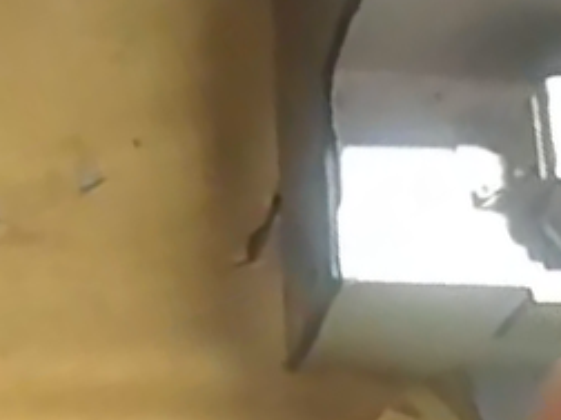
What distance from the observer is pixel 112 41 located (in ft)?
1.45

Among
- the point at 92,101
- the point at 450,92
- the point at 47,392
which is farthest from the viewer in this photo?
the point at 92,101

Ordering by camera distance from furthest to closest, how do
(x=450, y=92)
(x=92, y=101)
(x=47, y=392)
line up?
(x=92, y=101) > (x=47, y=392) > (x=450, y=92)

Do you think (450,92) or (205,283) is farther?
(205,283)

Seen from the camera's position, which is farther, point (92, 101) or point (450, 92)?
point (92, 101)

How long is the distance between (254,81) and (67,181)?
67mm

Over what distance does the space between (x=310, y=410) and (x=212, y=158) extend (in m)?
0.08

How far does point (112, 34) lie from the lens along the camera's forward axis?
0.44 meters

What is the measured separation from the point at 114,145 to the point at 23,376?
0.263ft

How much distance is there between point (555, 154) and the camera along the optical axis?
327 millimetres

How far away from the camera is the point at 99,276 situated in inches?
16.02

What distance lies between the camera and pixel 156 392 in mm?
393

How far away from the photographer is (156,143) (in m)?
0.43

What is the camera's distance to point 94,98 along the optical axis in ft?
1.42

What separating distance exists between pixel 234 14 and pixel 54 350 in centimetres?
12.6

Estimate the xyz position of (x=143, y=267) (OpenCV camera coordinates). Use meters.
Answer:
(-0.040, 0.017, 0.410)

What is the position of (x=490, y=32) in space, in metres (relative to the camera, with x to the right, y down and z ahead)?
(0.050, -0.043, 0.339)

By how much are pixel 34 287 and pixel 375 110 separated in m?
0.12

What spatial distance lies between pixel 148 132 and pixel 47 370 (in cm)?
8.4

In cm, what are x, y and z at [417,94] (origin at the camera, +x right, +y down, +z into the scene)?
(3.4, -2.9, 35.2)

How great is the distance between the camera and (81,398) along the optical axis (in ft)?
1.28

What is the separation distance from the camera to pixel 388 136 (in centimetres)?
34.9

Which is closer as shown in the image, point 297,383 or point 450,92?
point 450,92
